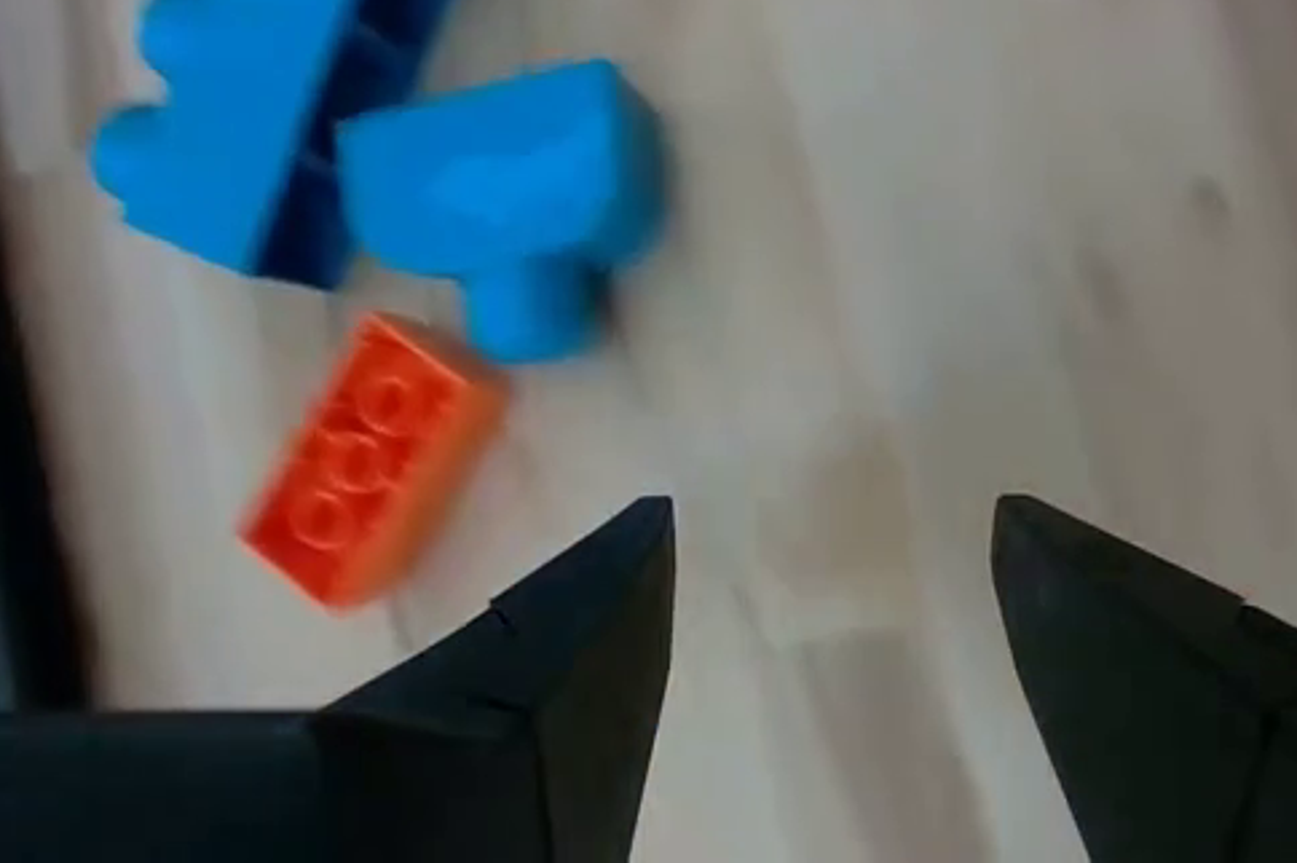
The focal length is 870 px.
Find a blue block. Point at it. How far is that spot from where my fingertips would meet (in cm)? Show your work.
Where the fingertips would meet: pixel (833, 539), depth: about 11.0 cm
Blue block: pixel (505, 167), depth: about 18.4 cm
Forward = object depth - fingertip depth = 18.4 - 11.0 = 7.4 cm
Right of the fingertips: about -6.3 cm
Down from the fingertips: about -6.6 cm
Total distance = sqrt(forward^2 + right^2 + down^2) = sqrt(7.4^2 + (-6.3)^2 + (-6.6)^2) = 11.7 cm
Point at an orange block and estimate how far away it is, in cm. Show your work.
Position in the image: (371, 456)
Opposite edges: (306, 593), (449, 335)
Apparent span = sqrt((449 - 306)^2 + (593 - 335)^2) = 295 px
Real span: about 6.8 cm
Distance = focal length * real span / apparent span = 870 * 6.8 / 295 = 20.1 cm
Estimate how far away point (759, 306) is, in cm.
20.4
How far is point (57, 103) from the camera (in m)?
0.244
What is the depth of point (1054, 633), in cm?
8.8
